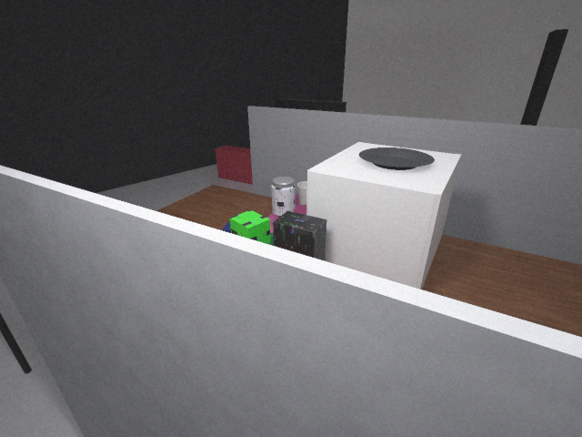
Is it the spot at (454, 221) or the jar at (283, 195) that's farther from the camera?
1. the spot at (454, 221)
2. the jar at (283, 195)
1. the spot at (454, 221)
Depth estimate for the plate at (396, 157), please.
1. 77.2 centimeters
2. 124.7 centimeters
1. 77.2 centimeters
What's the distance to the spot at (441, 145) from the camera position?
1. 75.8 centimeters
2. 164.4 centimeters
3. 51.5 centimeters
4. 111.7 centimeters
4. 111.7 centimeters
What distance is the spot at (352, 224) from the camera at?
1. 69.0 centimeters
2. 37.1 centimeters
1. 69.0 centimeters
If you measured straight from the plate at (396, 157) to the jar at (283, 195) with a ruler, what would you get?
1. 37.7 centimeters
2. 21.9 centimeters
1. 37.7 centimeters
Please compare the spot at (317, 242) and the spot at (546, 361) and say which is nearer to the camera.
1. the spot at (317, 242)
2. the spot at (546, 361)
2. the spot at (546, 361)
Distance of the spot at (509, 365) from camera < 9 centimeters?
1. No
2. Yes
1. No
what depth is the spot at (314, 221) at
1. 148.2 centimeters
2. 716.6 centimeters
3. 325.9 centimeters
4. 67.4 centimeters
4. 67.4 centimeters
